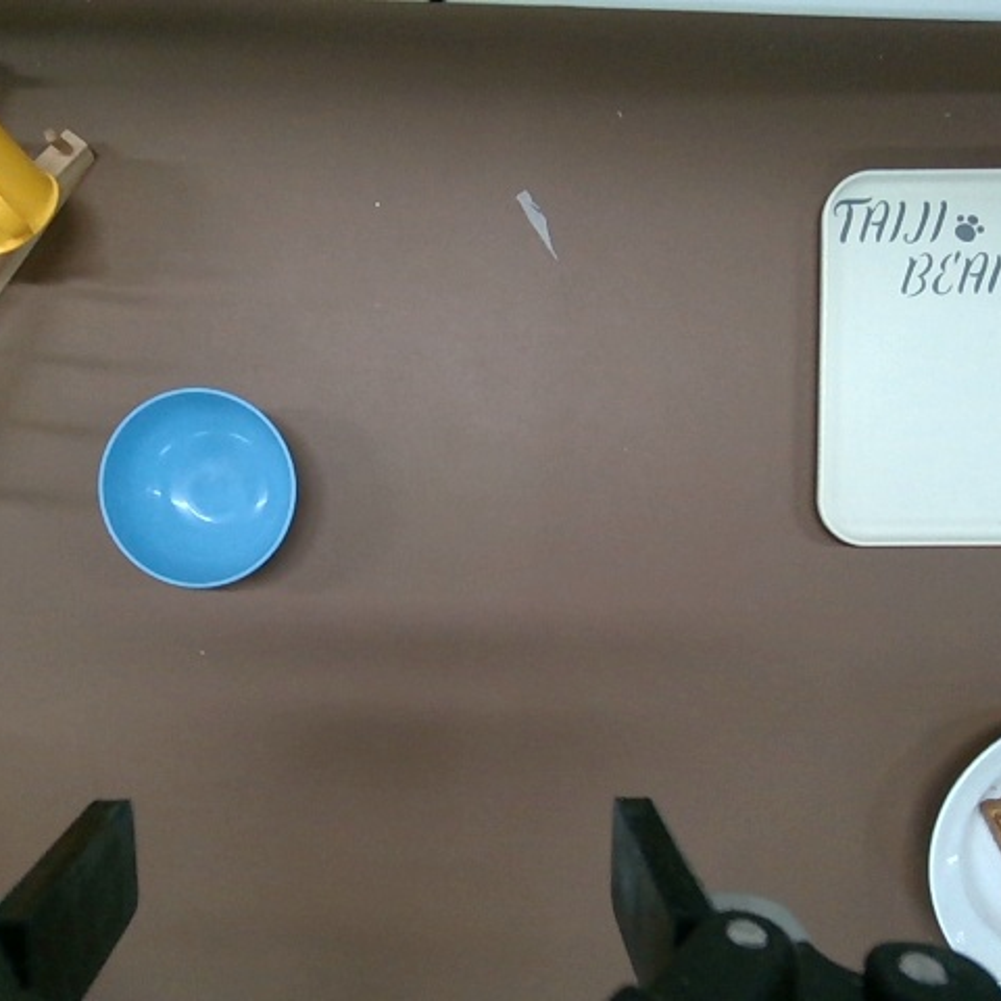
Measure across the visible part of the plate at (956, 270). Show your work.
Physical size ≈ 26.3 cm
Edge pixels: (953, 172), (953, 543)
Size in pixels = 543 − 172 = 371 px
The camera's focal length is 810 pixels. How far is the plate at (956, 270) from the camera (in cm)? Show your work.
Distance = focal length × physical size ÷ size in pixels = 810 × 26.3 ÷ 371 = 57.4 cm
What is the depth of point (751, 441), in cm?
58.0
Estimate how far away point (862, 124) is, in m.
0.568
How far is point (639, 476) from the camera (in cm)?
58.3
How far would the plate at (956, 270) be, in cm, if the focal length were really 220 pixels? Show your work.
Distance = focal length × physical size ÷ size in pixels = 220 × 26.3 ÷ 371 = 15.6 cm
